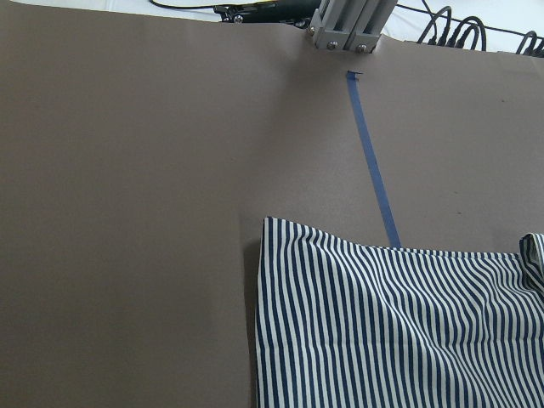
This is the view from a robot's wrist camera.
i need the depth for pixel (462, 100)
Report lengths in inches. 16.8 in
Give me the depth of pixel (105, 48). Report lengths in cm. 34.9 cm
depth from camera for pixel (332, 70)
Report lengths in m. 0.402 m
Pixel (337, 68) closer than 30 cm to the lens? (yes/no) no
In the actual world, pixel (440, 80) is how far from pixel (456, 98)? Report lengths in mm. 27 mm
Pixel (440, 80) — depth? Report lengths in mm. 434 mm
